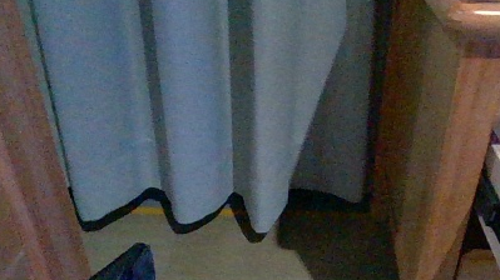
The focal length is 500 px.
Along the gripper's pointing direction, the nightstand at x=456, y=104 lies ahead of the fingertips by 28.2 centimeters.
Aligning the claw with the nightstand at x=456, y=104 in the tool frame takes 11.0 centimeters right and 8.7 centimeters down.
